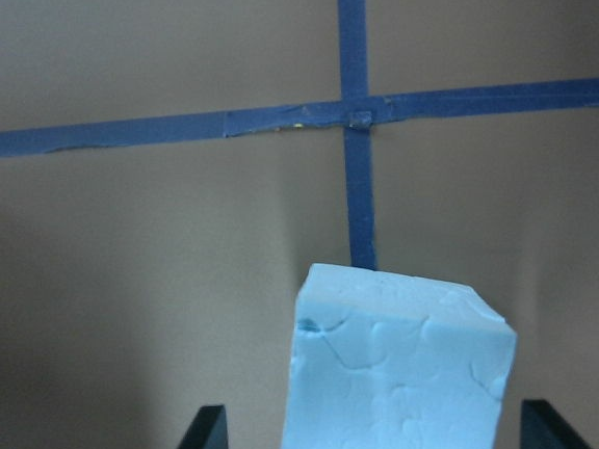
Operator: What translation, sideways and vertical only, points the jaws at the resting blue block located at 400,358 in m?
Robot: 0.006 meters to the right / 0.029 meters up
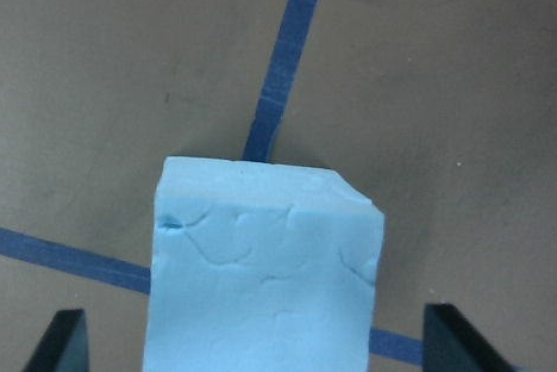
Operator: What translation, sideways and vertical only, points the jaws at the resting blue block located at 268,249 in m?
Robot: 0.003 meters to the right / 0.026 meters up
